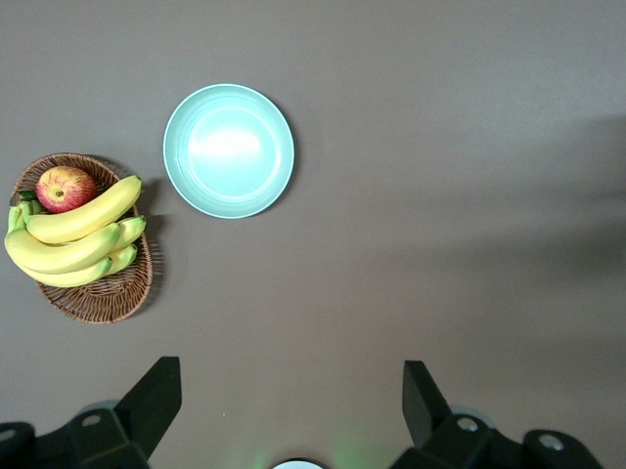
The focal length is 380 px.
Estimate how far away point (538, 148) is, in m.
0.572
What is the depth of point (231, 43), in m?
0.558
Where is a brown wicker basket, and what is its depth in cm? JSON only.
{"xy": [108, 300], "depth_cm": 63.9}
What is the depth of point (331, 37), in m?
0.551
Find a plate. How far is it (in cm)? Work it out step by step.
Location: (227, 141)
Endpoints: (228, 84), (228, 218)
Size in the image = 218 - 84 = 134 px
Physical size ≈ 19.8 cm
Depth = focal length · physical size / size in the image = 380 · 19.8 / 134 = 56.1 cm
